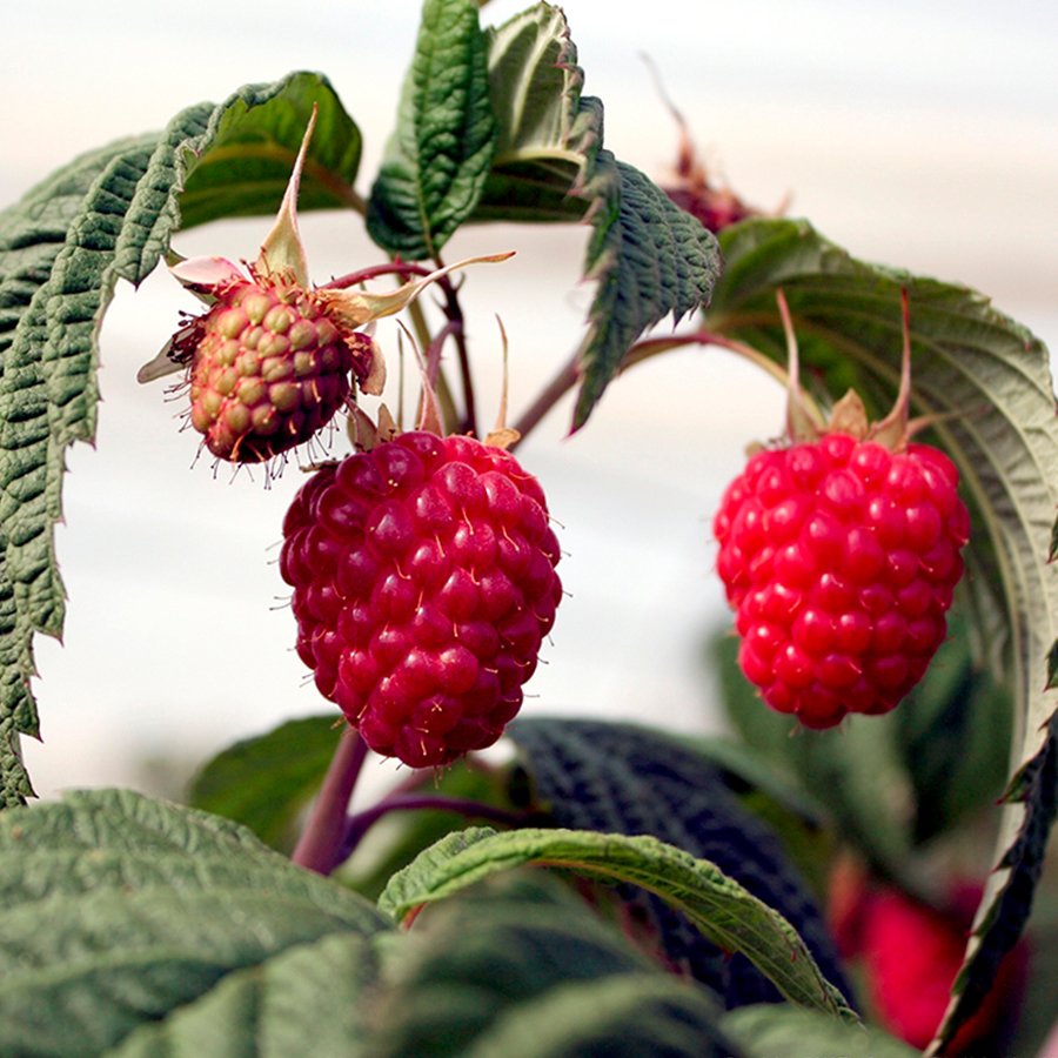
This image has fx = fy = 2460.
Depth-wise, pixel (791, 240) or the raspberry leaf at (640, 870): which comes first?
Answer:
raspberry leaf at (640, 870)
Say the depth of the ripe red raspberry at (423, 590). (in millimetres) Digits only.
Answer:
183
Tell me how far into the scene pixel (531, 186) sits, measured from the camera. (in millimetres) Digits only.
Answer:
204
